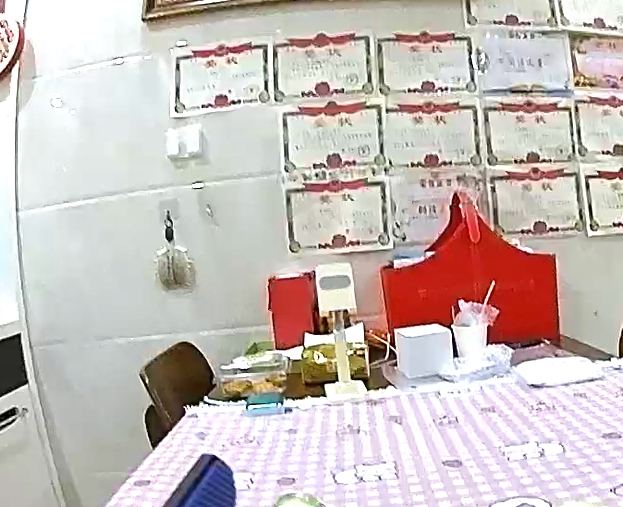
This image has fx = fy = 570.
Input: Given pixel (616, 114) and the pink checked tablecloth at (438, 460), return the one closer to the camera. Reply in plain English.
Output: The pink checked tablecloth at (438, 460) is closer to the camera.
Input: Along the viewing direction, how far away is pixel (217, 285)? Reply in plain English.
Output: I'd say 1.53 m.
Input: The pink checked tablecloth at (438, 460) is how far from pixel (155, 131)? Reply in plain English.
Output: Looks like 1.23 m.
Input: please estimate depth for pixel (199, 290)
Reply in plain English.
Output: About 1.54 m from the camera.
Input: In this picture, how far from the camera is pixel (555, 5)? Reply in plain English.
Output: 1.45 m.
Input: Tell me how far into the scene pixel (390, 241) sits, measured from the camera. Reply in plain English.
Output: I'd say 1.50 m.
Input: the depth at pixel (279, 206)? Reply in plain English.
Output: The depth is 1.52 m.
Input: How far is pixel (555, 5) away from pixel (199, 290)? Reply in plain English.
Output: 1.30 m
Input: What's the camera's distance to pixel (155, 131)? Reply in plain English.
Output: 1.54 m.
